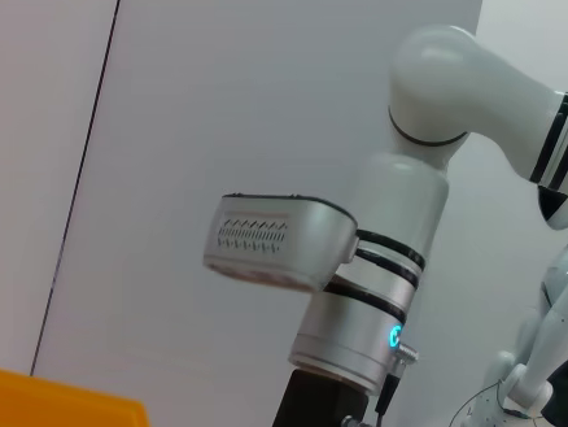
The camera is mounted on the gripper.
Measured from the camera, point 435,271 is 2.28 m away.
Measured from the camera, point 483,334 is 2.26 m away.
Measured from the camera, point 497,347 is 2.26 m away.
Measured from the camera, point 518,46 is 2.23 m away.
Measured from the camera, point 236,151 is 0.85 m away.
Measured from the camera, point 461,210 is 2.28 m away.
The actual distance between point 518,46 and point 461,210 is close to 0.49 m.
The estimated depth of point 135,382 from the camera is 0.84 m.
